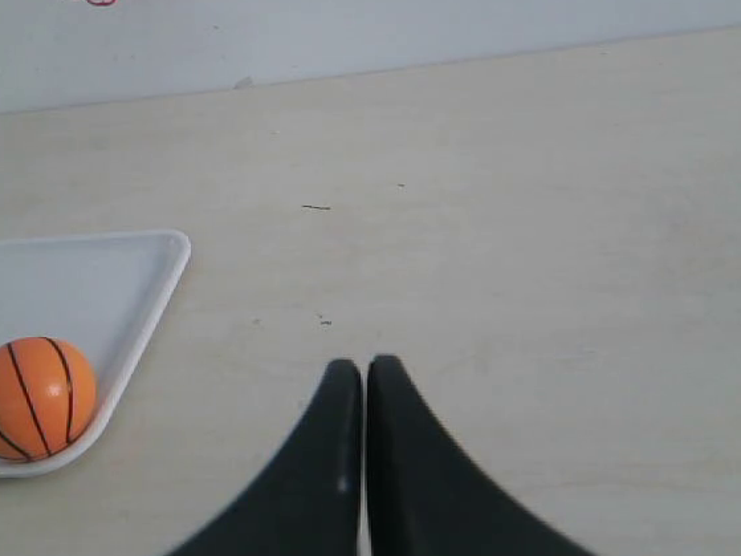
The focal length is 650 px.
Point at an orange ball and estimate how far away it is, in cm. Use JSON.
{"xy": [28, 398], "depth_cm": 31.1}
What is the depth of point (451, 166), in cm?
50.8
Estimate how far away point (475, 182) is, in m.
0.484
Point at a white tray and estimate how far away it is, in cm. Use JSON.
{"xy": [101, 272], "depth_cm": 45.4}
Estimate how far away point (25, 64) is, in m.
0.705
